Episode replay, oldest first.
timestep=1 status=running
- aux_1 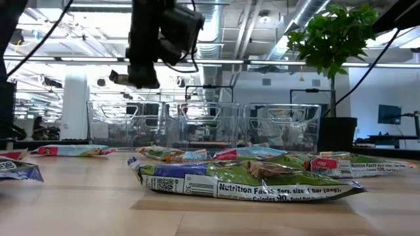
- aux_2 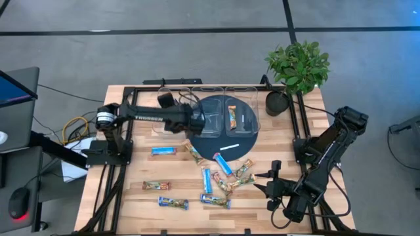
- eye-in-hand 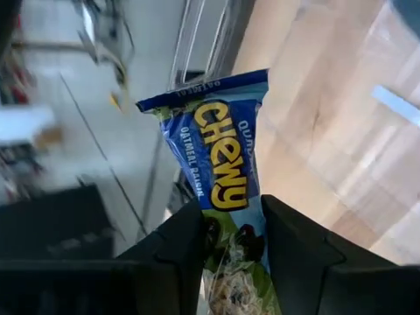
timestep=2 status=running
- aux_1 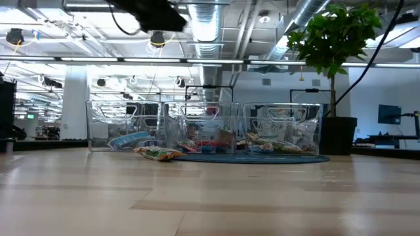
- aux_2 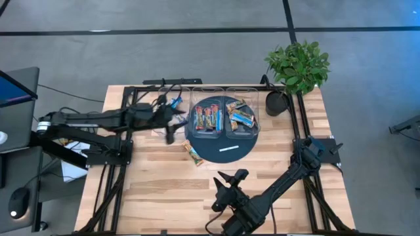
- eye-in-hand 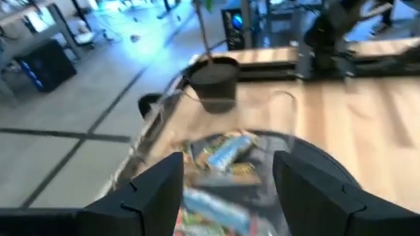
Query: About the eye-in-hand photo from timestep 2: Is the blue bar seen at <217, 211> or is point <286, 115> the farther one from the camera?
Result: Point <286, 115>.
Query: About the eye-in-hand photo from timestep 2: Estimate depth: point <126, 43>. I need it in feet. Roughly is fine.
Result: I'd say 12 ft.
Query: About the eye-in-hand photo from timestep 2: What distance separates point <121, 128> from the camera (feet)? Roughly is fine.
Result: Looks like 7 ft.
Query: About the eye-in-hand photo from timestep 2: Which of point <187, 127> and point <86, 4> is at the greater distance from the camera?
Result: Point <86, 4> is more distant.
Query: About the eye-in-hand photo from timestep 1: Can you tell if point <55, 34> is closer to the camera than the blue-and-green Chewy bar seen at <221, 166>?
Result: No
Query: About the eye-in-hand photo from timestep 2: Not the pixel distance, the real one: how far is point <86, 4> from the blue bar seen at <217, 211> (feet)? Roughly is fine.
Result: 17 ft
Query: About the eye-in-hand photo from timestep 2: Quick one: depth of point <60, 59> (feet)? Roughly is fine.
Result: 10 ft from the camera.
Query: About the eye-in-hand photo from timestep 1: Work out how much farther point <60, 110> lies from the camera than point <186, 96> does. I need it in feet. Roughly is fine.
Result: Around 12 ft deeper.
